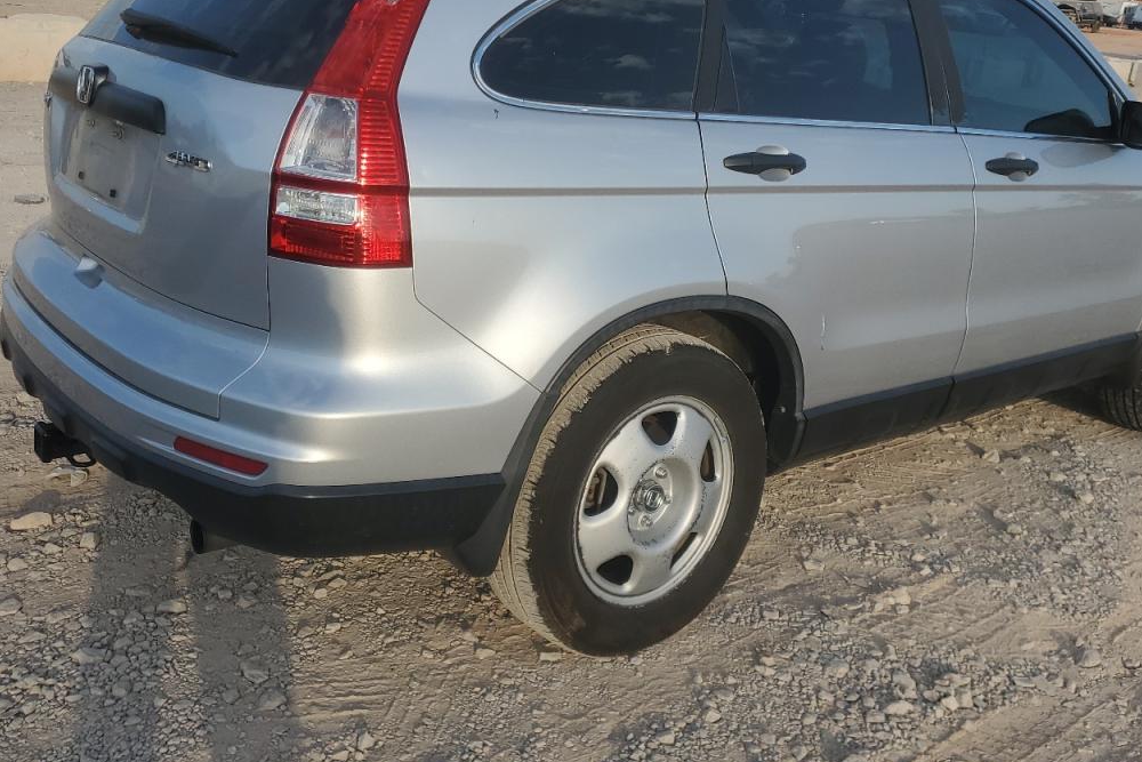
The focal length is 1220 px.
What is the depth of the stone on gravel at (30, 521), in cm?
341.4
